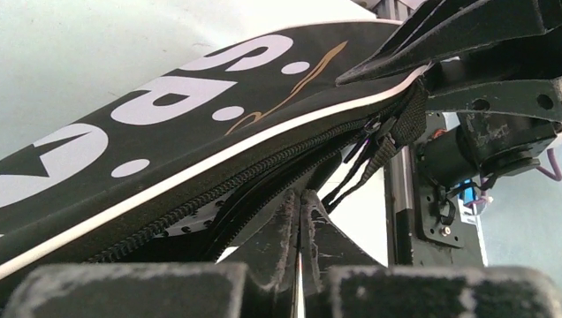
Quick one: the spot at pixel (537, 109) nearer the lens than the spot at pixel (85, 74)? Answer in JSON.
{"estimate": true}
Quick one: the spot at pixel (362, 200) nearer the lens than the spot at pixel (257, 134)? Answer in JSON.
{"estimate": false}
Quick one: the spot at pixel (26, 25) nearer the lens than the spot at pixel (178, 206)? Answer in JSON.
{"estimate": false}
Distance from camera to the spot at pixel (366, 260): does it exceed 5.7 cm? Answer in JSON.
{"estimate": true}
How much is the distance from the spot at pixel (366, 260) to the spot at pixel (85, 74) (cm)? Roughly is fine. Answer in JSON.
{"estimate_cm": 31}
